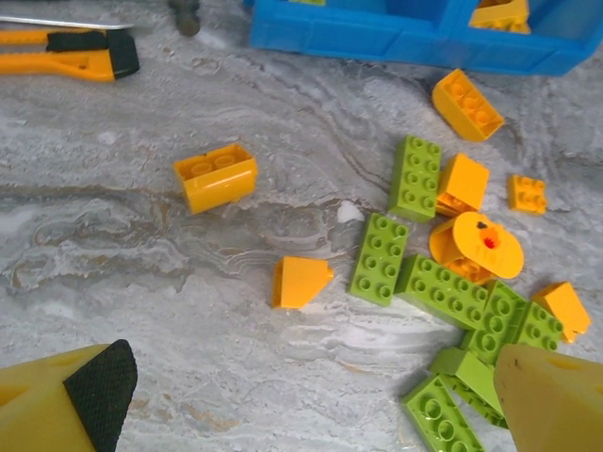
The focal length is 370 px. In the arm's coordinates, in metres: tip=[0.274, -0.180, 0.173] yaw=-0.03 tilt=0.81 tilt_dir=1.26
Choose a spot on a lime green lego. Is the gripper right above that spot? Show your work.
Lime green lego: at (436, 416)
Where the gripper would land: (242, 357)
Error right in the image ~ 0.131 m
Error up in the image ~ -0.038 m
Image right, in the arm's axes = (cos(yaw), sin(yaw)) = (cos(-0.03), sin(-0.03)) = (1.000, -0.030)
Image up, in the arm's axes = (-sin(yaw), cos(yaw)) = (0.030, 1.000)
Move = error right * image right + error up * image up = 0.131 * (1.000, -0.030) + (-0.038) * (0.030, 1.000) = (0.130, -0.042) m
Target = tip + move = (0.274, -0.180) + (0.130, -0.042) = (0.404, -0.222) m
Distance to move = sqrt(0.130**2 + (-0.042)**2) = 0.137 m
Lined up (within 0.02 m)? 0.137 >= 0.02, so no
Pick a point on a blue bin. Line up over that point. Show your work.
Blue bin: at (424, 32)
Where the gripper would land: (242, 357)
Error right in the image ~ 0.118 m
Error up in the image ~ 0.237 m
Image right, in the arm's axes = (cos(yaw), sin(yaw)) = (cos(-0.03), sin(-0.03)) = (1.000, -0.030)
Image up, in the arm's axes = (-sin(yaw), cos(yaw)) = (0.030, 1.000)
Move = error right * image right + error up * image up = 0.118 * (1.000, -0.030) + 0.237 * (0.030, 1.000) = (0.125, 0.233) m
Target = tip + move = (0.274, -0.180) + (0.125, 0.233) = (0.399, 0.053) m
Distance to move = sqrt(0.125**2 + 0.233**2) = 0.264 m
Already lined up (within 0.02 m)? 0.264 >= 0.02, so no
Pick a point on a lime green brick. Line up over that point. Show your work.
Lime green brick: at (469, 377)
Where the gripper would land: (242, 357)
Error right in the image ~ 0.145 m
Error up in the image ~ -0.012 m
Image right, in the arm's axes = (cos(yaw), sin(yaw)) = (cos(-0.03), sin(-0.03)) = (1.000, -0.030)
Image up, in the arm's axes = (-sin(yaw), cos(yaw)) = (0.030, 1.000)
Move = error right * image right + error up * image up = 0.145 * (1.000, -0.030) + (-0.012) * (0.030, 1.000) = (0.145, -0.016) m
Target = tip + move = (0.274, -0.180) + (0.145, -0.016) = (0.419, -0.196) m
Distance to move = sqrt(0.145**2 + (-0.016)**2) = 0.146 m
Already lined up (within 0.02 m)? 0.146 >= 0.02, so no
